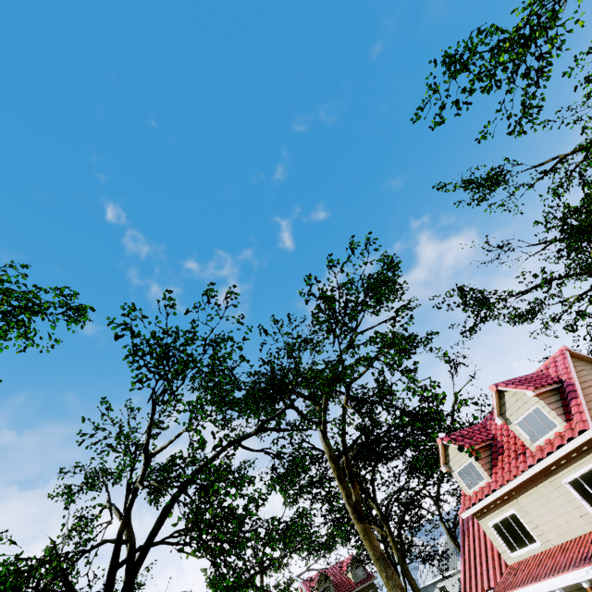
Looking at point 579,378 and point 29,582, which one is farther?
point 579,378

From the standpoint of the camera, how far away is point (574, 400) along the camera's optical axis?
12.1 m

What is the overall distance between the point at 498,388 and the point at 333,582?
42.1 m

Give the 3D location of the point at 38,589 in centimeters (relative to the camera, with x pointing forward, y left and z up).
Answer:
(800, 696, -794)

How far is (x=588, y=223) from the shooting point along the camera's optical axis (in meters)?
23.0

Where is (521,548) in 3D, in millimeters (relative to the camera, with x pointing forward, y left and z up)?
(13562, -10320, -11549)

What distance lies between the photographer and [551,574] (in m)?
10.8

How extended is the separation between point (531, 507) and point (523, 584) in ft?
9.30

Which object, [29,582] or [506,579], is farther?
[506,579]

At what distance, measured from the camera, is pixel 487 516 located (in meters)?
14.9

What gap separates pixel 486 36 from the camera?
10781 millimetres

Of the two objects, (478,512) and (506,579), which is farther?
(478,512)

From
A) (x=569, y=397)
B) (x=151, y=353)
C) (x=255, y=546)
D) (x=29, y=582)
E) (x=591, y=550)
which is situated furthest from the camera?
(x=255, y=546)

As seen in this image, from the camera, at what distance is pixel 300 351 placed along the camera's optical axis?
82.5 feet

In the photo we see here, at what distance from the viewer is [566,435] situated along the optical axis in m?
11.5

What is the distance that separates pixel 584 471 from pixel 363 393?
20.7m

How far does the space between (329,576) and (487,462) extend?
118 ft

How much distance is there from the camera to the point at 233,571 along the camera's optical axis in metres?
8.83

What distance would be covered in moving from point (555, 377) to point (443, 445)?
6718mm

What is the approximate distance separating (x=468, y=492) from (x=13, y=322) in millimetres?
24140

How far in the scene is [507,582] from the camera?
12867 mm

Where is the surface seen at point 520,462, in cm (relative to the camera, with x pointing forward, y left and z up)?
(1317, -998, -739)

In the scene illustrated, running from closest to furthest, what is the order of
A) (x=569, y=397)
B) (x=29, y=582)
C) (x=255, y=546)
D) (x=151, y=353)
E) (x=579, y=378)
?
1. (x=151, y=353)
2. (x=29, y=582)
3. (x=569, y=397)
4. (x=579, y=378)
5. (x=255, y=546)
